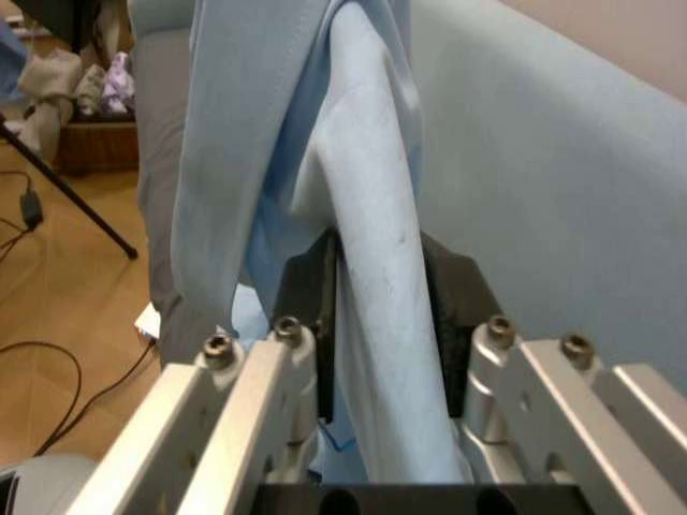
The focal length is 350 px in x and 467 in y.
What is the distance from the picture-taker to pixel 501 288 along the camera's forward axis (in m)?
0.660

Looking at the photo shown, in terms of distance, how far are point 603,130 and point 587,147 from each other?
24 mm

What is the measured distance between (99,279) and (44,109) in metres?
0.518

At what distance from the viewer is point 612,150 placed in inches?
18.63

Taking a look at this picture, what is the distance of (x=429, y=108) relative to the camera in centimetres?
75.3

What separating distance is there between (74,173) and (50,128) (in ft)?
0.540

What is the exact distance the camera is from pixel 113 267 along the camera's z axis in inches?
48.07

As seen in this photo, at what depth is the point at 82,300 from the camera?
115.3 cm

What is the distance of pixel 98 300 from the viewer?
45.43 inches

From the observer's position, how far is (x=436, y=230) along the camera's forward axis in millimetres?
792

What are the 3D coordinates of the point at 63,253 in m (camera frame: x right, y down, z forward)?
(-0.999, -0.013, 1.247)

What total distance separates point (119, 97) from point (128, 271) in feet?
1.793

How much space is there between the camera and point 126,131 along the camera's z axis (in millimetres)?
1349

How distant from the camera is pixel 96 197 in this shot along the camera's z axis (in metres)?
1.364

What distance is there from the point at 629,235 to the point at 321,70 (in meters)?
0.514

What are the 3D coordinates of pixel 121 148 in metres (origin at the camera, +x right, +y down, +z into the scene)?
(-0.872, -0.328, 1.381)

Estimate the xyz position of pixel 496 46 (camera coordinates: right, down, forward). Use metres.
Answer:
(0.273, -0.279, 0.611)

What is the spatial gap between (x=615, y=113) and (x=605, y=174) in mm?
64
